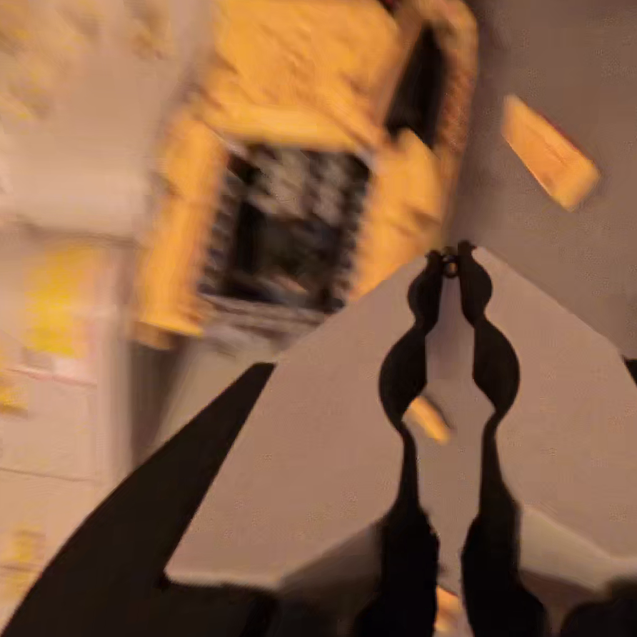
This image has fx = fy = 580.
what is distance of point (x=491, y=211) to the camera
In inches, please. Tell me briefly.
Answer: Estimated at 10.4 inches.
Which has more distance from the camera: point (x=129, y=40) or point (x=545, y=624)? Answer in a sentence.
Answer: Point (x=129, y=40) is the farther one.
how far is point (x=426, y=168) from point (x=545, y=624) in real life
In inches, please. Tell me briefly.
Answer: Roughly 7.9 inches in a straight line.
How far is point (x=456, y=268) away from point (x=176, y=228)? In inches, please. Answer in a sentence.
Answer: They're about 5.9 inches apart.
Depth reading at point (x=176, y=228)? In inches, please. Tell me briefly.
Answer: Approximately 10.2 inches.
